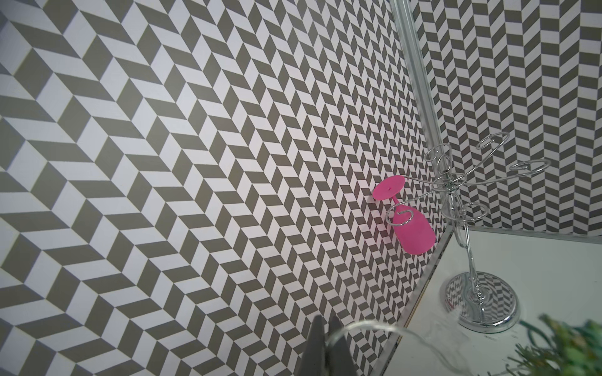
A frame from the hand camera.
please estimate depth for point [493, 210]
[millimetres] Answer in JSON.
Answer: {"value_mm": 671}
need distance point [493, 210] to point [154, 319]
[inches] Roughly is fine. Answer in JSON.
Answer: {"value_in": 35}
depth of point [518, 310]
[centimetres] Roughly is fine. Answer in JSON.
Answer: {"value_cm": 44}
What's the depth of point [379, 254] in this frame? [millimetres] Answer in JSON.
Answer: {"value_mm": 518}
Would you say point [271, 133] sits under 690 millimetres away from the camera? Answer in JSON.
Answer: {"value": true}
